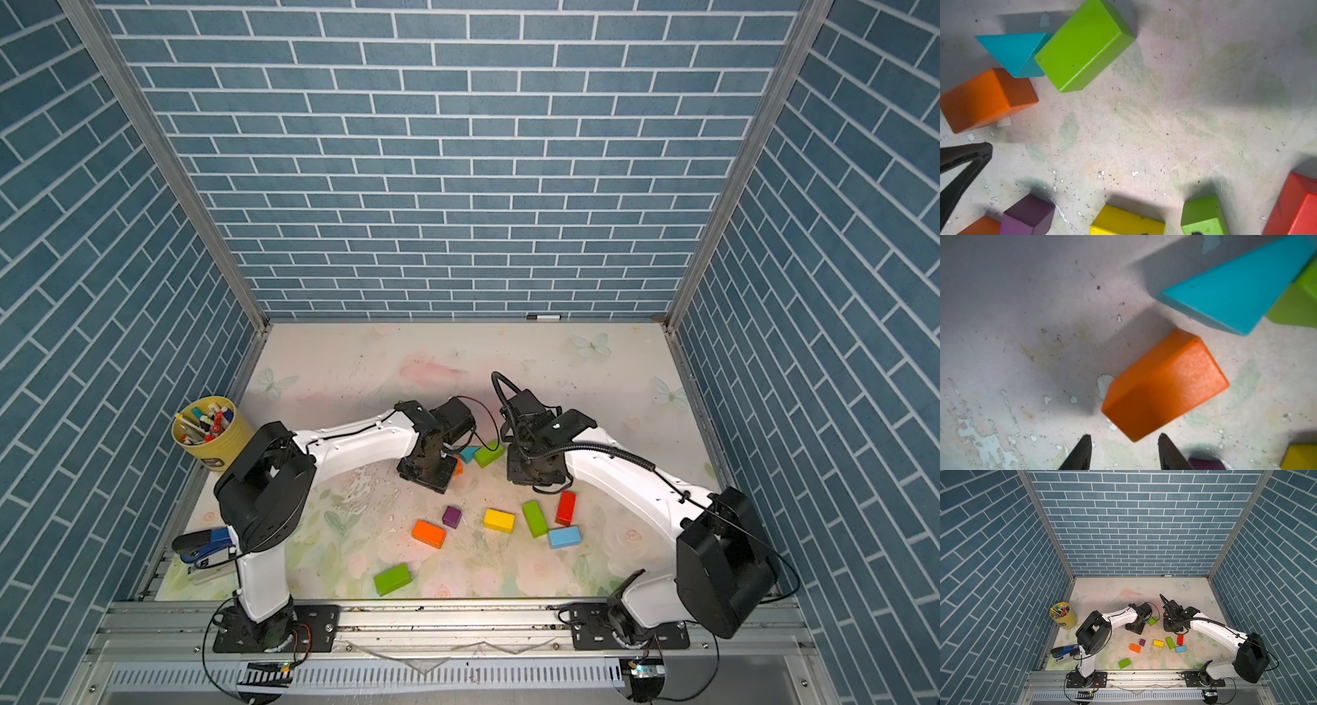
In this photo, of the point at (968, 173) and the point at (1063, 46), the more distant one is the point at (968, 173).
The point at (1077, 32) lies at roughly 0.15 m from the camera.
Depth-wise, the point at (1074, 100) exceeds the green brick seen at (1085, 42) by 0.05 m.
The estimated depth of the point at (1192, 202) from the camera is 0.18 m.
